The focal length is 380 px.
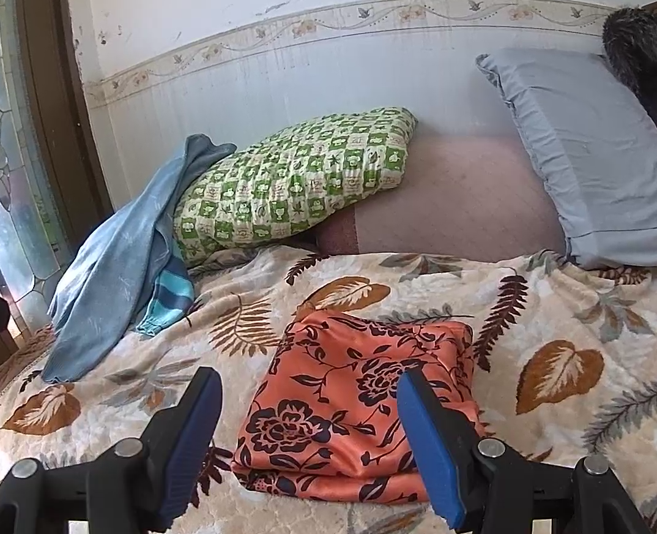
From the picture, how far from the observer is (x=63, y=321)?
626mm

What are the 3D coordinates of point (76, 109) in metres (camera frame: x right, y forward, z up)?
(-0.872, 1.017, 0.560)

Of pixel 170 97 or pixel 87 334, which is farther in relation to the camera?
pixel 170 97

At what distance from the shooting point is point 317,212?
0.736m

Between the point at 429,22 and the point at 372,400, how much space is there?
0.925m

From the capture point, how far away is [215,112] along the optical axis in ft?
3.521

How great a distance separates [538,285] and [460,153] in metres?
0.344

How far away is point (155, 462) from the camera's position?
76 mm

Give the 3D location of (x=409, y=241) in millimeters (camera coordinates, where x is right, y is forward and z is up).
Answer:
(165, 752, 52)

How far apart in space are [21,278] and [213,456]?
97.1cm

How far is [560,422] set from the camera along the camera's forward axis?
1.125 feet

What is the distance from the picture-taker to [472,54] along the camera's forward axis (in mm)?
822

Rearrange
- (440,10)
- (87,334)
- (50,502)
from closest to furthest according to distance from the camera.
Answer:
(50,502) → (87,334) → (440,10)

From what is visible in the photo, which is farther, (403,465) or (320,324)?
(320,324)

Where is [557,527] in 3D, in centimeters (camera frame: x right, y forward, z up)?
(6.0, 6.5, -6.5)

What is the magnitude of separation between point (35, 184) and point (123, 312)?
27.52 inches

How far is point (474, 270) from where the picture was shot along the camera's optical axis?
65.5 cm

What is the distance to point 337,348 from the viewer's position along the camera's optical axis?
18.49 inches

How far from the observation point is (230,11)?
0.910 meters

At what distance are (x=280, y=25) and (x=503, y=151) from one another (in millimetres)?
693

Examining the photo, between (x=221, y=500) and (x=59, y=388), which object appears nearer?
(x=221, y=500)

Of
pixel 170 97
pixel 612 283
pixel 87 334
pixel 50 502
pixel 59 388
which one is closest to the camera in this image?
pixel 50 502

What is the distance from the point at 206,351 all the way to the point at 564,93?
0.868 metres
